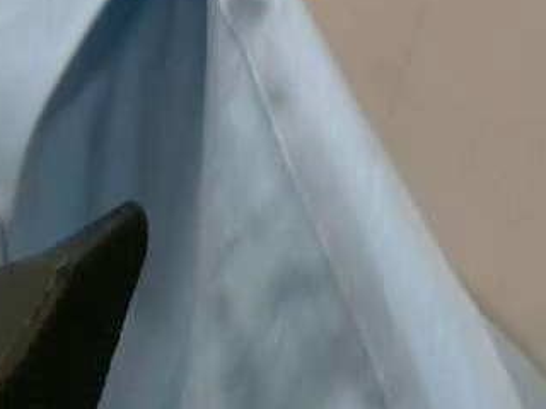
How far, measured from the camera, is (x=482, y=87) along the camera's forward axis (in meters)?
0.713

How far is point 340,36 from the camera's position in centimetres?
88.4

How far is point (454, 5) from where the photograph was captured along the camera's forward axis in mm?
727

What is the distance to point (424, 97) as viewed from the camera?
786 millimetres

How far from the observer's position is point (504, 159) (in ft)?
2.310

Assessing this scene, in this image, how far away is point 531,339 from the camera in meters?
0.715

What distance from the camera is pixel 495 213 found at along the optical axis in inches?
28.55
